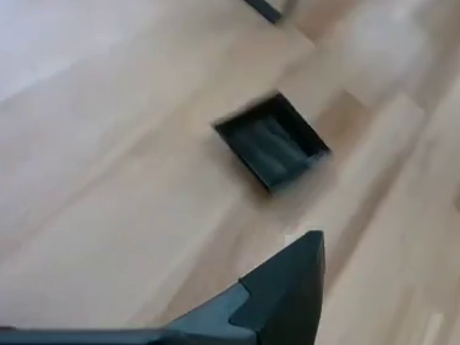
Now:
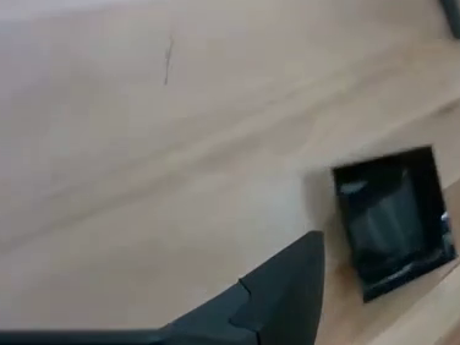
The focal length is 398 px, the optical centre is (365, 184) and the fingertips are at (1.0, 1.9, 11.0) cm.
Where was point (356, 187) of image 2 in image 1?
[241, 136]
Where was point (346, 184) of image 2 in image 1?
[232, 135]
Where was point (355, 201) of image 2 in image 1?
[245, 146]
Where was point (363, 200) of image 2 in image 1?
[251, 144]
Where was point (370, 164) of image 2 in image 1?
[243, 118]
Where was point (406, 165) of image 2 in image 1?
[269, 113]
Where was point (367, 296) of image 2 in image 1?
[278, 196]
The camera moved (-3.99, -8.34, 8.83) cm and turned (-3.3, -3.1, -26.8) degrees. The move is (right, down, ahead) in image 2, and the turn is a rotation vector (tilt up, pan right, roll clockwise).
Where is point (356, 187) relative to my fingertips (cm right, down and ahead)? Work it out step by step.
Match in image 1: (241, 136)
Lens distortion: small
With the camera's turn undone = (241, 136) rotated by (3.3, 3.1, 26.8) degrees = (302, 68)
Shift in y = 68 - 187 = -119 px
Pixels from centre = 68 - 184 = -116 px
Depth = (focal length * move down - pixels from centre * move ahead) / shift = (398 * (-8.34) - (-116) * 8.83) / (-119) = (-3319.32 - (-1024.28)) / (-119) = -2295.04 / (-119) = 19.3 cm
Right of the camera = (x - centre x) * depth / focal length = (356 - 365) * 19.3 / 398 = -0.4 cm
Down from the camera = (y - centre y) * depth / focal length = (187 - 184) * 19.3 / 398 = 0.1 cm
From the fingertips = (right, down, depth) - fingertips = (-0.4, 0.1, 19.3) - (1.0, 1.9, 11.0) = (-1.4, -1.8, 8.3) cm
Between the fingers? no
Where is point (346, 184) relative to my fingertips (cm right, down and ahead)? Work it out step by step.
Match in image 1: (232, 135)
Lens distortion: small
With the camera's turn undone = (232, 135) rotated by (3.3, 3.1, 26.8) degrees = (295, 63)
Shift in y = 63 - 184 = -121 px
Pixels from centre = 63 - 184 = -121 px
Depth = (focal length * move down - pixels from centre * move ahead) / shift = (398 * (-8.34) - (-121) * 8.83) / (-121) = (-3319.32 - (-1068.43)) / (-121) = -2250.89 / (-121) = 18.6 cm
Right of the camera = (x - centre x) * depth / focal length = (346 - 365) * 18.6 / 398 = -0.9 cm
Down from the camera = (y - centre y) * depth / focal length = (184 - 184) * 18.6 / 398 = 0.0 cm
From the fingertips = (right, down, depth) - fingertips = (-0.9, 0.0, 18.6) - (1.0, 1.9, 11.0) = (-1.9, -1.9, 7.6) cm
Between the fingers? no
